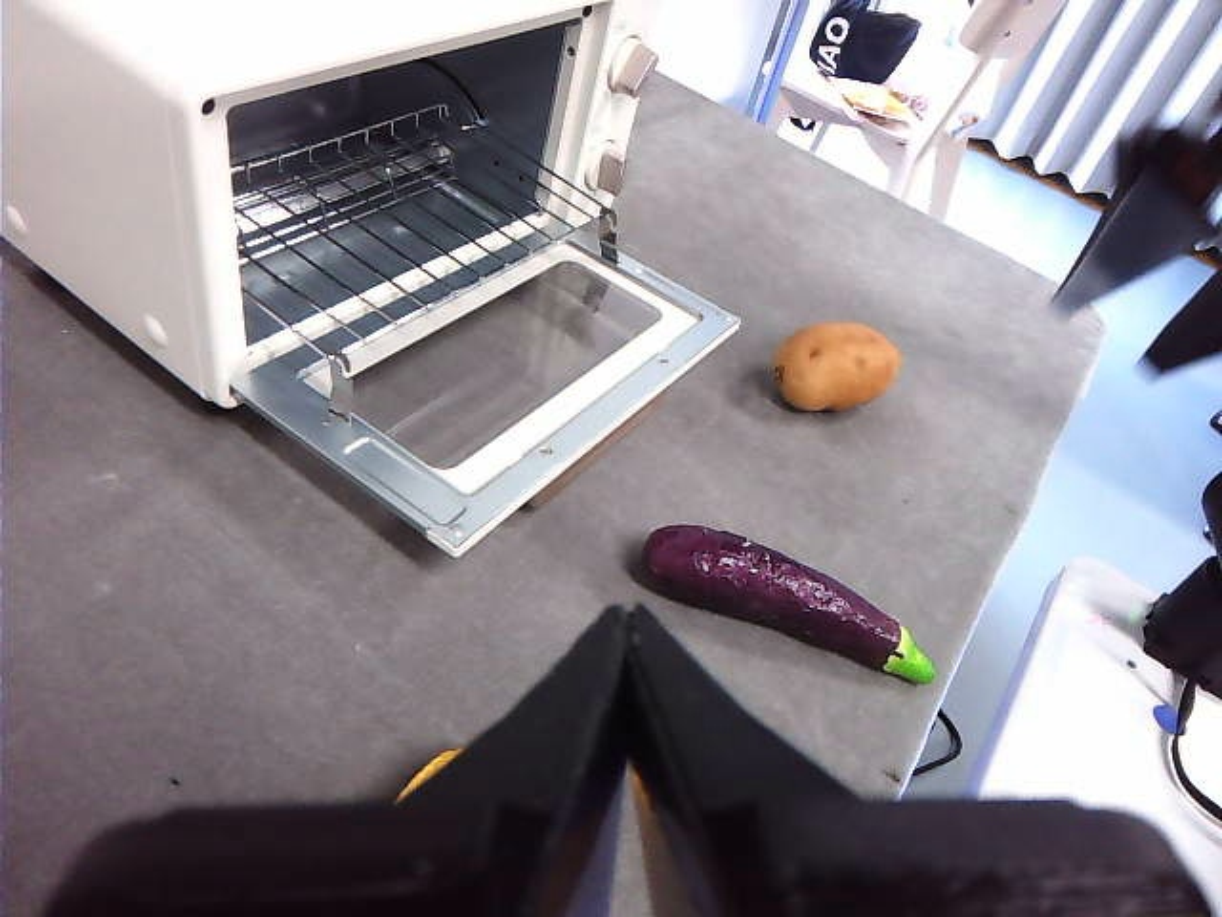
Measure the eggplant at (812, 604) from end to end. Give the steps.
Physical size ~ 15.1 cm
Opposite edges: (646, 546), (911, 639)
Apparent size = sqrt((911 - 646)**2 + (639 - 546)**2) = 281 px
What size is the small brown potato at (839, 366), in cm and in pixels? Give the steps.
Physical size ~ 8.7 cm
Opposite edges: (774, 366), (898, 366)
Apparent size = 898 - 774 = 124 px
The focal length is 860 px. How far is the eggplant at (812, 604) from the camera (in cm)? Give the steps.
Depth = focal length * physical size / apparent size = 860 * 15.1 / 281 = 46.2 cm
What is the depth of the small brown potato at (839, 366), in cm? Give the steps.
Depth = focal length * physical size / apparent size = 860 * 8.7 / 124 = 60.3 cm
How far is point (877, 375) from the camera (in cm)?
60.2
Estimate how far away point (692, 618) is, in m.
0.477
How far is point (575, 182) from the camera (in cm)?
62.9
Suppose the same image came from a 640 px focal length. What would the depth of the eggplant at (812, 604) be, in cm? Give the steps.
Depth = focal length * physical size / apparent size = 640 * 15.1 / 281 = 34.4 cm
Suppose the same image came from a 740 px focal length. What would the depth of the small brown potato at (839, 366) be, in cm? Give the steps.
Depth = focal length * physical size / apparent size = 740 * 8.7 / 124 = 51.9 cm
